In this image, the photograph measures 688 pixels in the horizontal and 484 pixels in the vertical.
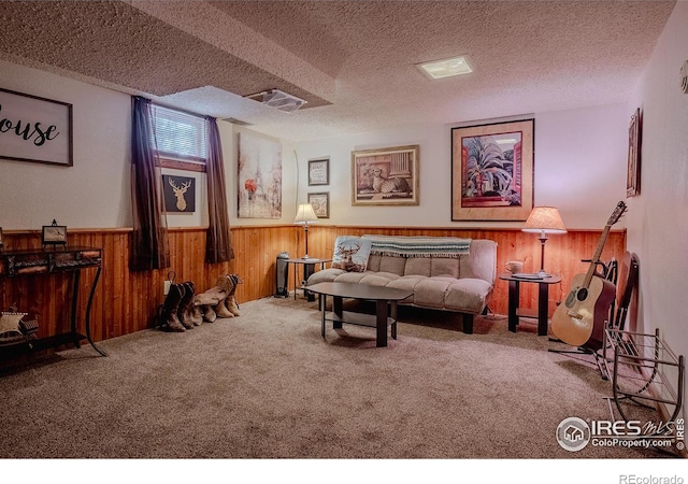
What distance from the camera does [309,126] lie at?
521 cm

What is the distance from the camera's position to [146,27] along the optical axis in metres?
2.12

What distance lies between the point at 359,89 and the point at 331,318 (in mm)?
2172

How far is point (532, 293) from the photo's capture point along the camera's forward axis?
450cm

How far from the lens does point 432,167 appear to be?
16.7ft

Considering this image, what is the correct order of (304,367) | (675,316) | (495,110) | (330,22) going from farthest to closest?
(495,110) → (304,367) → (330,22) → (675,316)

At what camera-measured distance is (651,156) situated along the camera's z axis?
104 inches

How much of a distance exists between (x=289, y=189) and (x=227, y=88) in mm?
3051

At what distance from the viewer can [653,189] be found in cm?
259

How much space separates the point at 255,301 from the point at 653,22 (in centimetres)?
469

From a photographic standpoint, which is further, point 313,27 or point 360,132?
point 360,132

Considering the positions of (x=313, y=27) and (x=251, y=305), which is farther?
(x=251, y=305)

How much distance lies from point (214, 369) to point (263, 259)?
9.01 feet

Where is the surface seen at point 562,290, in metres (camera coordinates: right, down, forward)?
(2.41, 0.54, 4.36)

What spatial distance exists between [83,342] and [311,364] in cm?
208

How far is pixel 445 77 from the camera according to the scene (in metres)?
3.38

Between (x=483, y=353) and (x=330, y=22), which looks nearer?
(x=330, y=22)

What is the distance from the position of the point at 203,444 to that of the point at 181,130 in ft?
11.4

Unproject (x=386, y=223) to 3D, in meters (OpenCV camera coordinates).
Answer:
(0.59, -0.26, 5.50)

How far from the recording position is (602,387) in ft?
8.52

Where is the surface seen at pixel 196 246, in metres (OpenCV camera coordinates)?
(-1.68, 0.06, 4.51)

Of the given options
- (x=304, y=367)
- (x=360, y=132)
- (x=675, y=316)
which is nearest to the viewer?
(x=675, y=316)

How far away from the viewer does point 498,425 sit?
210cm
